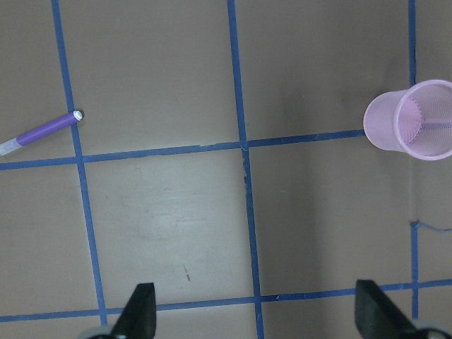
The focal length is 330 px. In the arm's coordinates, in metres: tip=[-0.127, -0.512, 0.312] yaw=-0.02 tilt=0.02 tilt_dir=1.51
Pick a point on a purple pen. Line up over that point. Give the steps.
Purple pen: pixel (42, 131)
Going straight down, the gripper lands at: (238, 189)
Gap right in the image ≈ -0.273 m
Gap up in the image ≈ 0.090 m
Image right, in the arm's axes = (cos(yaw), sin(yaw)) = (cos(-0.02), sin(-0.02)) = (1.000, -0.020)
Image up, in the arm's axes = (-sin(yaw), cos(yaw)) = (0.020, 1.000)
Move = gap right × image right + gap up × image up = -0.273 × (1.000, -0.020) + 0.090 × (0.020, 1.000) = (-0.271, 0.095) m
Goal = tip + move = (-0.127, -0.512) + (-0.271, 0.095) = (-0.398, -0.417) m
Length of the move = √((-0.271)² + 0.095²) = 0.287 m
Lined up already (within 0.02 m)? 0.287 ≥ 0.02, so no
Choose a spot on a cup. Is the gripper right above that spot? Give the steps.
Cup: pixel (417, 120)
Going straight down, the gripper lands at: (238, 189)
Gap right in the image ≈ 0.255 m
Gap up in the image ≈ 0.095 m
Image right, in the arm's axes = (cos(yaw), sin(yaw)) = (cos(-0.02), sin(-0.02)) = (1.000, -0.020)
Image up, in the arm's axes = (-sin(yaw), cos(yaw)) = (0.020, 1.000)
Move = gap right × image right + gap up × image up = 0.255 × (1.000, -0.020) + 0.095 × (0.020, 1.000) = (0.257, 0.090) m
Goal = tip + move = (-0.127, -0.512) + (0.257, 0.090) = (0.130, -0.422) m
Length of the move = √(0.257² + 0.090²) = 0.272 m
Lined up (within 0.02 m)? 0.272 ≥ 0.02, so no
